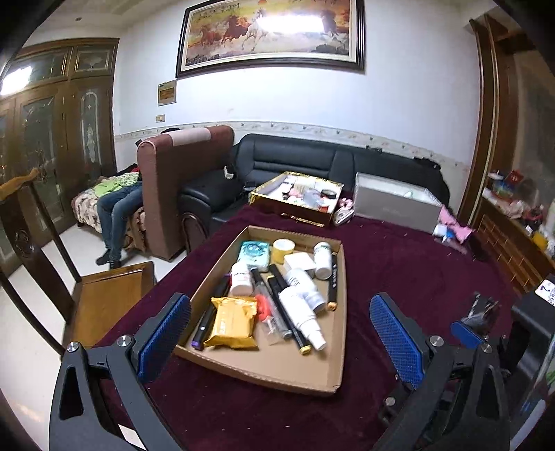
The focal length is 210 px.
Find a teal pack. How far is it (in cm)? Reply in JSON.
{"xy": [255, 253], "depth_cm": 38.9}
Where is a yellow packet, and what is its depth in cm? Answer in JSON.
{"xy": [234, 322], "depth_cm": 24.8}
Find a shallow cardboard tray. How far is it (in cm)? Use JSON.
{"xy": [333, 376], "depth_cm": 20.2}
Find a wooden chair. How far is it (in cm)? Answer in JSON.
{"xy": [104, 295], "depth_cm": 55.7}
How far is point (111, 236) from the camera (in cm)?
128.8
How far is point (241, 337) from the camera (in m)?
0.234
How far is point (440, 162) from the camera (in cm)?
140.9
